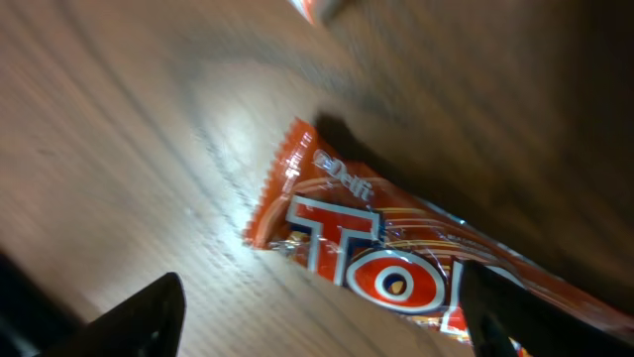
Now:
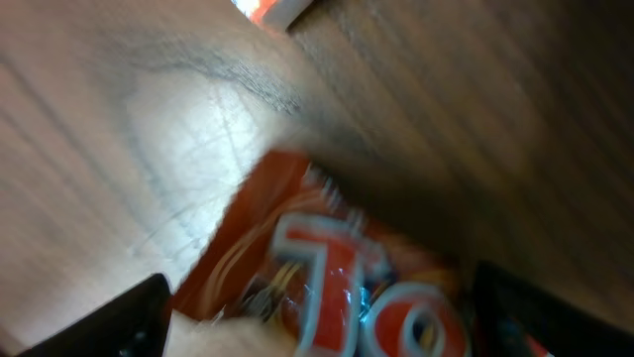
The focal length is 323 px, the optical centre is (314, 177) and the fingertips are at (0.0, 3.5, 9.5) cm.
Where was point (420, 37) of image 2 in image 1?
[427, 19]
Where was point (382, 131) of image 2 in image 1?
[401, 97]
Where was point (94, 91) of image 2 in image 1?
[168, 77]
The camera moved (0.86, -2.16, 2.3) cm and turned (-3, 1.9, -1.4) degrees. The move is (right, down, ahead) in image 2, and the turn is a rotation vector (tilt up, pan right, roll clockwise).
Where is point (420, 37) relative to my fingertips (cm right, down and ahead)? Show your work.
Same point in image 1: (427, 19)
Lens distortion: small
With the camera's turn undone = (427, 19) rotated by (3, -1.9, 1.4) degrees = (422, 2)
Disparity in y = 2 - 37 = -35 px
Pixels from centre = 2 - 177 = -175 px
Depth = (focal length × move down - pixels from centre × move ahead) / disparity = (323 × (-2.16) - (-175) × 2.3) / (-35) = (-697.68 - (-402.5)) / (-35) = -295.18 / (-35) = 8.4 cm
Right of the camera = (x - centre x) × depth / focal length = (420 - 314) × 8.4 / 323 = 2.8 cm
Down from the camera = (y - centre y) × depth / focal length = (37 - 177) × 8.4 / 323 = -3.6 cm
From the fingertips = (right, down, depth) - fingertips = (2.8, -3.6, 8.4) - (0.0, 3.5, 9.5) = (2.8, -7.1, -1.1) cm
Is that point where the fingertips would close? no
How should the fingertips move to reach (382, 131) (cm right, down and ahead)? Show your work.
Same point in image 1: (401, 97)
Lens distortion: small
With the camera's turn undone = (401, 97) rotated by (3, -1.9, 1.4) degrees = (393, 82)
Disparity in y = 82 - 131 = -49 px
Pixels from centre = 82 - 177 = -95 px
Depth = (focal length × move down - pixels from centre × move ahead) / disparity = (323 × (-2.16) - (-95) × 2.3) / (-49) = (-697.68 - (-218.5)) / (-49) = -479.18 / (-49) = 9.8 cm
Right of the camera = (x - centre x) × depth / focal length = (382 - 314) × 9.8 / 323 = 2.1 cm
Down from the camera = (y - centre y) × depth / focal length = (131 - 177) × 9.8 / 323 = -1.4 cm
From the fingertips = (right, down, depth) - fingertips = (2.1, -1.4, 9.8) - (0.0, 3.5, 9.5) = (2.1, -4.9, 0.3) cm
Is that point where the fingertips would close? no
